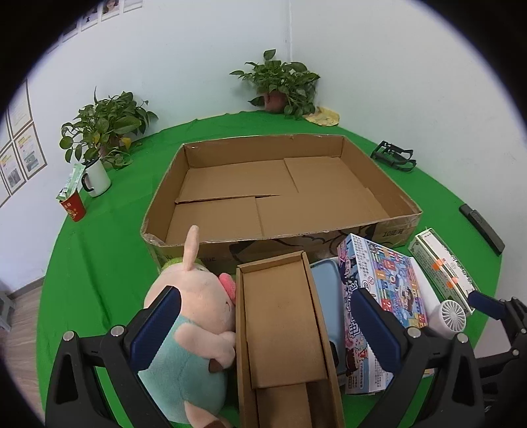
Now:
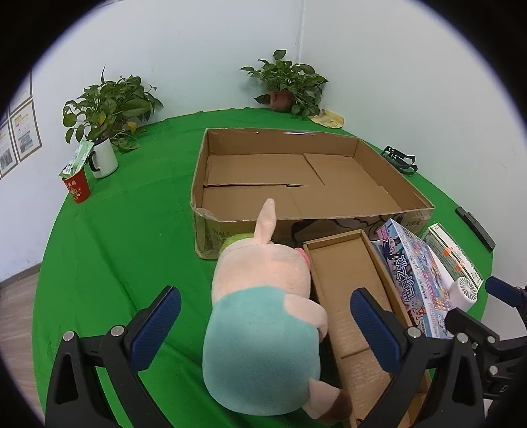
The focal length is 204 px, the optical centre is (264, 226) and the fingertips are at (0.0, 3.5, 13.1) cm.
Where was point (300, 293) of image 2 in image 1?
[202, 322]
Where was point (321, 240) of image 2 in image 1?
[255, 264]
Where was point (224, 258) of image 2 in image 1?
[154, 283]
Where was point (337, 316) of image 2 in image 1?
[257, 346]
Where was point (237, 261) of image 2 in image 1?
[157, 287]
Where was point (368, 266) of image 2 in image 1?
[303, 295]
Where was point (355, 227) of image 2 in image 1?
[307, 244]
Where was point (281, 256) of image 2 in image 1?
[188, 286]
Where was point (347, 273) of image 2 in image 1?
[276, 302]
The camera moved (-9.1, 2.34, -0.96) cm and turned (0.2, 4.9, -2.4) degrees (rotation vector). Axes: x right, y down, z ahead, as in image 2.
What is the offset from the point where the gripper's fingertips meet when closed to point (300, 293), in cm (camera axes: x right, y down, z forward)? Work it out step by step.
Same point in image 1: (202, 322)
Lens distortion: too large to triangulate
Depth ≈ 14.6 cm
Right of the camera ≈ 2.7 cm
Down from the camera ≈ 5.1 cm
From the fingertips = (right, down, depth) − fingertips = (2.7, 5.1, 14.6) − (0.0, 3.5, 13.1) = (2.7, 1.6, 1.5) cm
Would the fingertips close on that exact spot? no
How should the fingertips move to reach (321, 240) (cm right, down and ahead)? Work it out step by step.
Same point in image 1: (255, 264)
Lens distortion: small
Corrected for the turn = (255, 264) rotated by (-0.2, -4.9, 2.4) degrees = (236, 264)
Shift in x = 236 − 321 = -85 px
Pixels from centre = 236 − 264 = -28 px
Depth = (focal length × move right − pixels from centre × move ahead) / shift = (204 × (-9.1) − (-28) × (-0.96)) / (-85) = (-1856.4 − 26.88) / (-85) = -1883.28 / (-85) = 22.2 cm
Right of the camera ≈ 6.4 cm
Down from the camera ≈ 1.6 cm
From the fingertips = (right, down, depth) − fingertips = (6.4, 1.6, 22.2) − (0.0, 3.5, 13.1) = (6.4, -1.9, 9.1) cm
Would the fingertips close on that exact spot? no
